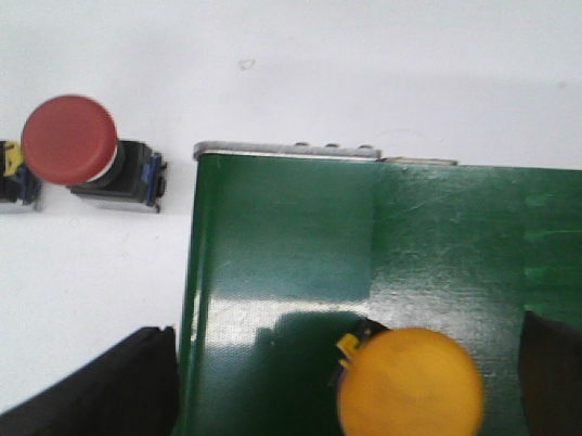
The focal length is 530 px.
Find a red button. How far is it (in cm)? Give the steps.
Location: (68, 136)
Edge pixels: (22, 140), (116, 140)
Size in pixels = 116 - 22 = 94 px
True size ≈ 3.7 cm
Distance = focal length × true size / size in pixels = 530 × 3.7 / 94 = 20.9 cm
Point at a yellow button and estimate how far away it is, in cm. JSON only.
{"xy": [410, 395], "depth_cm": 15.1}
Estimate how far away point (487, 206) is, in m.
0.224
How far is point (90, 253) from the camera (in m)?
0.286
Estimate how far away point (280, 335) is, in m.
0.215
